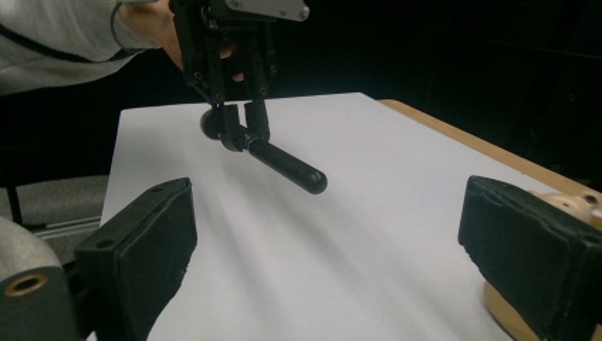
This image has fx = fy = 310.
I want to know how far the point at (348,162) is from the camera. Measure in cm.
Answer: 41.7 cm.
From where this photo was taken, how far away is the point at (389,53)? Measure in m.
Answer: 1.400 m.
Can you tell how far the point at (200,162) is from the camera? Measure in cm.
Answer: 39.4 cm.
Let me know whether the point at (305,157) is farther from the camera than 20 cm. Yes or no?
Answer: Yes.
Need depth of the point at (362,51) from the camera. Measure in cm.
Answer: 133.8 cm.
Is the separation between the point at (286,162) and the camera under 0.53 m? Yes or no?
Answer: Yes.
